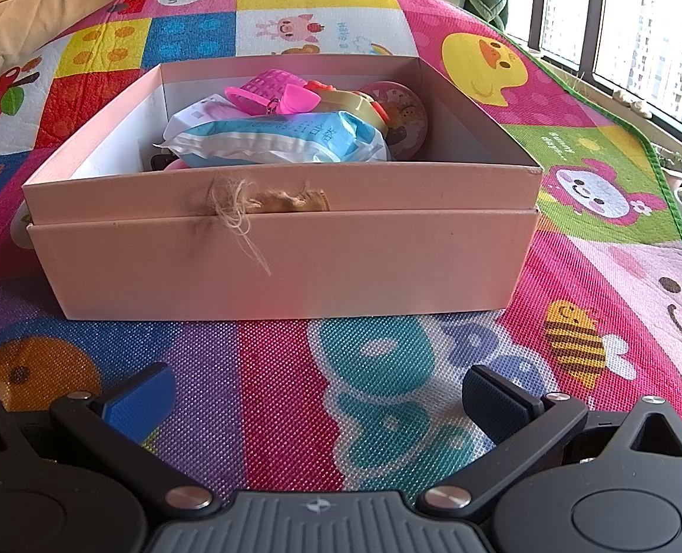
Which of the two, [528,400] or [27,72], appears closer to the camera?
[528,400]

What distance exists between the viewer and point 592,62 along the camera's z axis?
2090mm

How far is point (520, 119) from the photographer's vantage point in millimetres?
419

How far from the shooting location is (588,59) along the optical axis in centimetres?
210.9

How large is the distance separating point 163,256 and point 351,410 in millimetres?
87

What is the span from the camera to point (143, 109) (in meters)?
0.249

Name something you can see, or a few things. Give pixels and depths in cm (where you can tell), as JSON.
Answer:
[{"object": "wipes packet", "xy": [277, 138], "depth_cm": 16.6}, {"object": "round tin", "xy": [398, 115], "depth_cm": 25.9}, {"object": "mesh toy", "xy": [268, 88]}, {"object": "play mat", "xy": [607, 244], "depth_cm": 26.6}, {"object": "box", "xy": [283, 256], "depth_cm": 15.6}]

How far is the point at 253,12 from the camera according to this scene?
1.421ft

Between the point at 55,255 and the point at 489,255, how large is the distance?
0.170 m

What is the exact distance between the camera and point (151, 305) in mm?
166

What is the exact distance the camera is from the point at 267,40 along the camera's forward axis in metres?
0.416

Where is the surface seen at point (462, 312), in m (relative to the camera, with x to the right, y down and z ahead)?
(0.053, 0.016, 0.185)

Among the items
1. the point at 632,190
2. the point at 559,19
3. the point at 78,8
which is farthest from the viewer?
the point at 559,19

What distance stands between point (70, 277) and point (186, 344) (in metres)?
0.056

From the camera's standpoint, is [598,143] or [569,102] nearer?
[598,143]

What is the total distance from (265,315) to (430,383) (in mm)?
70

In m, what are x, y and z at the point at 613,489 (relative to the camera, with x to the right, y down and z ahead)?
(0.043, 0.034, 0.053)

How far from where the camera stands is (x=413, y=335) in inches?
6.92
